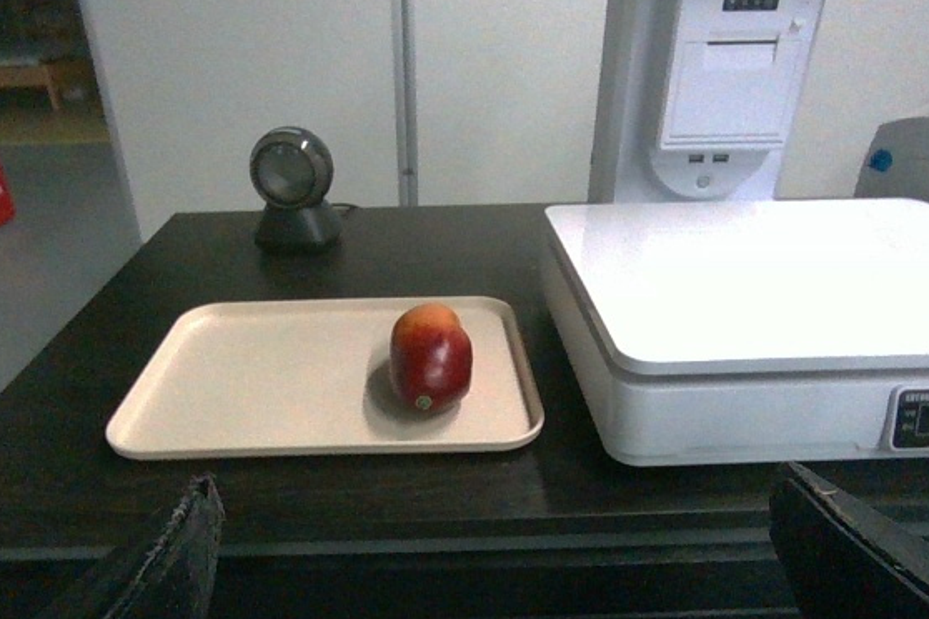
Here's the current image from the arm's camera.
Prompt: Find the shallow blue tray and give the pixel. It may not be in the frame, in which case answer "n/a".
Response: n/a

Prompt: mango visible?
Response: yes

